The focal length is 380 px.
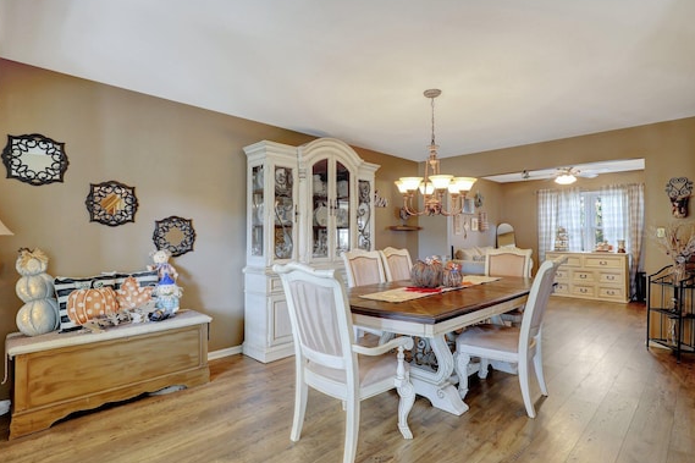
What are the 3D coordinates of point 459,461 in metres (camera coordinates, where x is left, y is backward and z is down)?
(-0.57, -1.93, 1.17)

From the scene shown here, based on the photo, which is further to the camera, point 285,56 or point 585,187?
point 585,187

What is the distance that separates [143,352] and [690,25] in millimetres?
3896

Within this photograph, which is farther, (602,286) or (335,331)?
(602,286)

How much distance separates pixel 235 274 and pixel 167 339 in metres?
1.01

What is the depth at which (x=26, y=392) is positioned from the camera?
221 centimetres

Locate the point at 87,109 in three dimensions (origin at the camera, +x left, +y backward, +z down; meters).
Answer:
(1.95, -2.88, -0.91)

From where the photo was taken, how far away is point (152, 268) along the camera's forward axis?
10.1 feet

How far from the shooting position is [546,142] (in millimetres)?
4606

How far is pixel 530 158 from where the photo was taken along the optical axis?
4.74m

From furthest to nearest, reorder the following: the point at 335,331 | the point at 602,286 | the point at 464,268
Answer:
the point at 602,286 > the point at 464,268 > the point at 335,331

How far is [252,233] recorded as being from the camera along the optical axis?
147 inches

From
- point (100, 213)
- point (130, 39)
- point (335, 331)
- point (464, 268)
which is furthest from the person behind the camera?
point (464, 268)

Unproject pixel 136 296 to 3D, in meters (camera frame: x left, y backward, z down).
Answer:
(1.61, -2.89, 0.49)

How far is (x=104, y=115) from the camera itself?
2.96 metres

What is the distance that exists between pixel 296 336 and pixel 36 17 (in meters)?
2.22

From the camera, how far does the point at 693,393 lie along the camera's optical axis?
271cm

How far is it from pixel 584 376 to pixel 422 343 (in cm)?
143

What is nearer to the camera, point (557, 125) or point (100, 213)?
point (100, 213)

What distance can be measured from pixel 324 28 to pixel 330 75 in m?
0.60

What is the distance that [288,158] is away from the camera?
146 inches

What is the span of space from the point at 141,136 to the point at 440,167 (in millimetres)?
3956

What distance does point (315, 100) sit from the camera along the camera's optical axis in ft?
10.7
